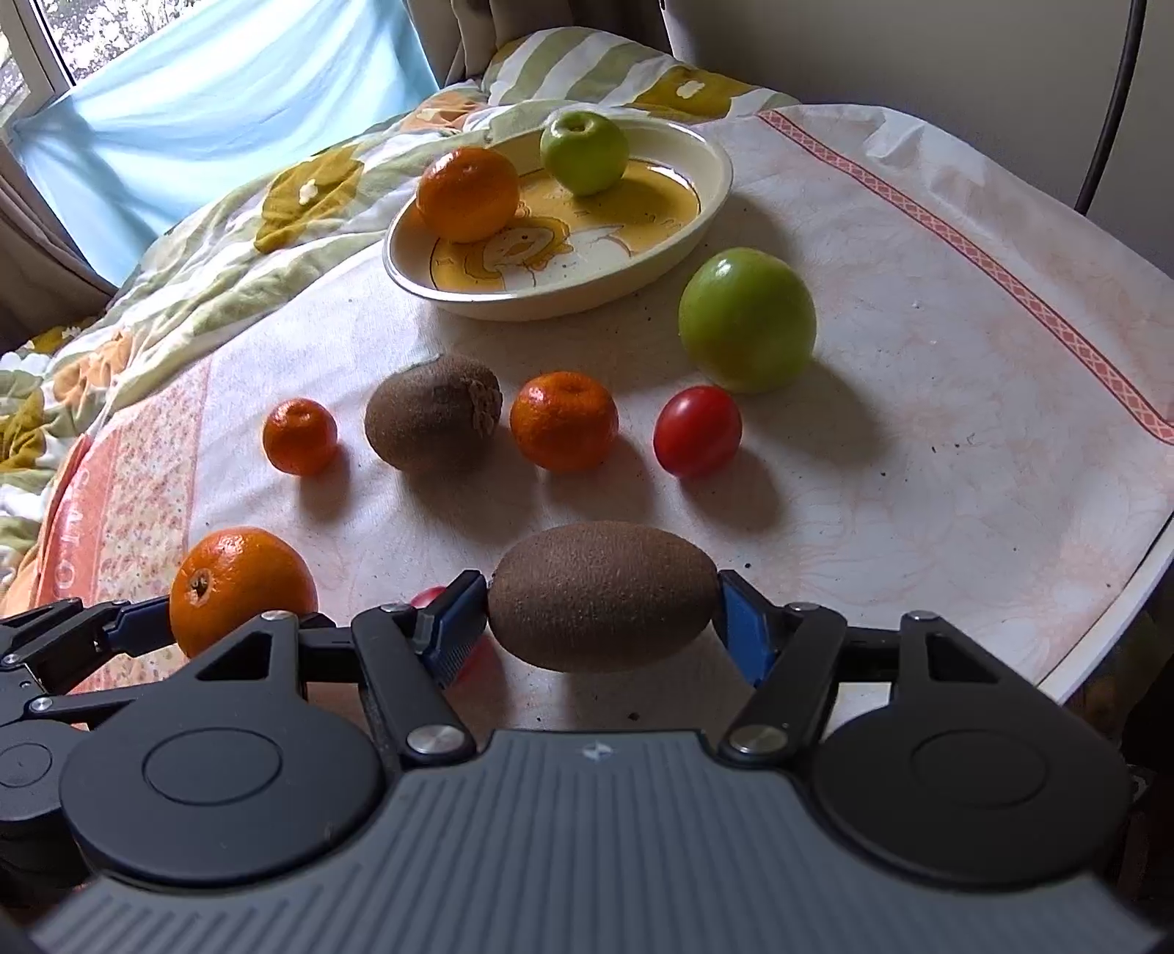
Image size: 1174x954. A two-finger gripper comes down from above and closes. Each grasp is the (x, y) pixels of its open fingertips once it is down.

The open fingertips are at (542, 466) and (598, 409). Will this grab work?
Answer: No

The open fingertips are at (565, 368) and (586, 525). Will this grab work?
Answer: Yes

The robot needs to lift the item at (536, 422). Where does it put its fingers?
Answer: [[525, 490], [612, 389]]

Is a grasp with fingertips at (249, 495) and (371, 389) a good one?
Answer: Yes

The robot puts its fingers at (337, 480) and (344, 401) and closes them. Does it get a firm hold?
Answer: No

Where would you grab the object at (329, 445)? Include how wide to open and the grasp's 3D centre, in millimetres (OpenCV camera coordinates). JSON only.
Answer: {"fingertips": [[260, 469], [369, 412]], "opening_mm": 70, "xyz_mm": [-140, -5, 246]}

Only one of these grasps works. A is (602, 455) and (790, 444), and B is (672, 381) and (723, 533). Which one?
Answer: B

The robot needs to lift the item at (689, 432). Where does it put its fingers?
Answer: [[638, 457], [759, 440]]

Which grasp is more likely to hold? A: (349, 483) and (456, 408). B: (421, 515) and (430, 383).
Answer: B

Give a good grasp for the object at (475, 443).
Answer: [[357, 464], [535, 387]]

